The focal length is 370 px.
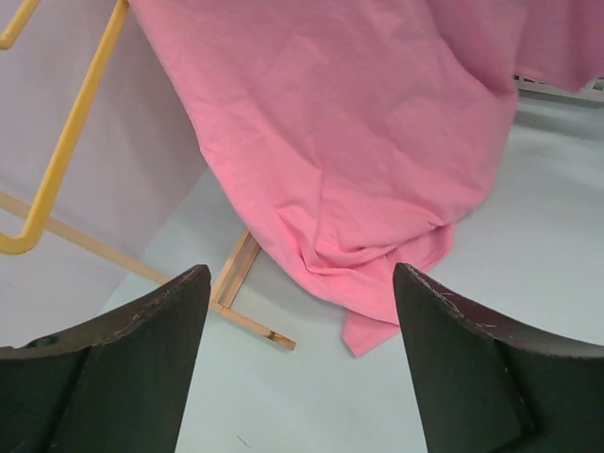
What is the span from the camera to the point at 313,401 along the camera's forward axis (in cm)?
46.4

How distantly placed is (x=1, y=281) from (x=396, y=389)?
1.889ft

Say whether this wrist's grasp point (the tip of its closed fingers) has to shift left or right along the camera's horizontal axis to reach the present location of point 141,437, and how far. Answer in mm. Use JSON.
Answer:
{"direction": "left", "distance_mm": 37}

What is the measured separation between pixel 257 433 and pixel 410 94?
1.561 feet

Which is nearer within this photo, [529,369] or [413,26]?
[529,369]

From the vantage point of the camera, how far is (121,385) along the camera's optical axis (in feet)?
0.26

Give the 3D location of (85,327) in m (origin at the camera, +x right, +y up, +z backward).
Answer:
(-0.051, -0.023, -0.085)

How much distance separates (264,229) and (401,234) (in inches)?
7.05

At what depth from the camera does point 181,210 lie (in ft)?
2.37

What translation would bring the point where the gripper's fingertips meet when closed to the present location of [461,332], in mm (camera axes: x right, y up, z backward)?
(38, -7, 63)

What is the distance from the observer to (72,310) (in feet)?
2.09

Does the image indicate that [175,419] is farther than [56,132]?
No

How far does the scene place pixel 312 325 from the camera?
512 millimetres

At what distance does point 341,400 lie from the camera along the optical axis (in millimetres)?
453

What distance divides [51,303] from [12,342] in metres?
0.07

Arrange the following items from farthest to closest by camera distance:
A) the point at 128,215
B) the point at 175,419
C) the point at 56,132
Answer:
the point at 128,215
the point at 56,132
the point at 175,419

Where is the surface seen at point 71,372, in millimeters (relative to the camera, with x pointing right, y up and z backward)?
(-39, -24, -61)

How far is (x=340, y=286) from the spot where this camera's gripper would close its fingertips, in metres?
0.35

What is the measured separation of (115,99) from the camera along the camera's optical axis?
0.57 meters

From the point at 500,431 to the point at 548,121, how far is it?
0.58 metres

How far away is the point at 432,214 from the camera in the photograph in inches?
19.09

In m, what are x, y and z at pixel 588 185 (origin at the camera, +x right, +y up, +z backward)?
(0.359, 0.056, -0.463)

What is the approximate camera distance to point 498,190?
0.50 m

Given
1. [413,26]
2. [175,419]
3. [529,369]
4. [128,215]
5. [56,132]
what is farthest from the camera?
[128,215]

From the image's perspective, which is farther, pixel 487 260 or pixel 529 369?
pixel 487 260

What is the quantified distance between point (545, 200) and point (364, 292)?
263 millimetres

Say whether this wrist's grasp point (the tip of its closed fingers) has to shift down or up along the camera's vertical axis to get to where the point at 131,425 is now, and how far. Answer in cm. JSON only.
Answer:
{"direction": "down", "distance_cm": 2.6}
